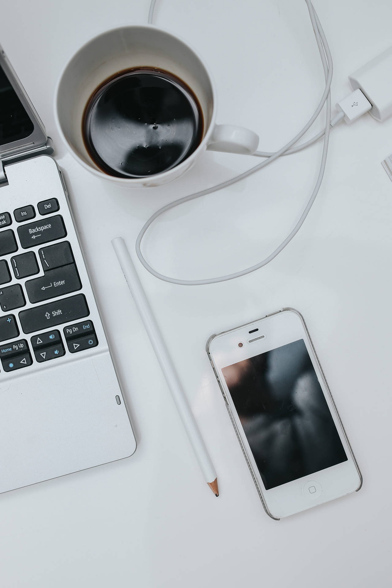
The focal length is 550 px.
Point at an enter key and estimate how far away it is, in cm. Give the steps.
Location: (53, 283)
Edges: (27, 293), (78, 274)
Size in the image = √((78 − 27)² + (293 − 274)²) = 54 px
Physical size ≈ 3.1 cm
Distance from the camera = focal length × physical size ÷ size in the image = 550 × 3.1 ÷ 54 = 31.6 cm
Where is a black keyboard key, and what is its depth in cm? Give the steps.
Location: (54, 313)
Edges: (20, 323), (86, 304)
Size in the image = √((86 − 20)² + (323 − 304)²) = 69 px
Physical size ≈ 3.9 cm
Distance from the camera = focal length × physical size ÷ size in the image = 550 × 3.9 ÷ 69 = 31.1 cm
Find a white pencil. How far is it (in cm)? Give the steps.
Location: (166, 364)
Edges: (115, 239), (217, 494)
Size in the image = √((217 − 115)² + (494 − 239)²) = 275 px
Physical size ≈ 16.6 cm
Distance from the camera = focal length × physical size ÷ size in the image = 550 × 16.6 ÷ 275 = 33.2 cm
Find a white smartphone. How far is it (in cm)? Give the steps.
Location: (284, 414)
Edges: (250, 324), (317, 504)
Size in the image = √((317 − 250)² + (504 − 324)²) = 192 px
Physical size ≈ 11.7 cm
Distance from the camera = focal length × physical size ÷ size in the image = 550 × 11.7 ÷ 192 = 33.5 cm
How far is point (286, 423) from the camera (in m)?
0.334
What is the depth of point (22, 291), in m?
0.317
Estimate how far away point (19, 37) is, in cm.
34.0
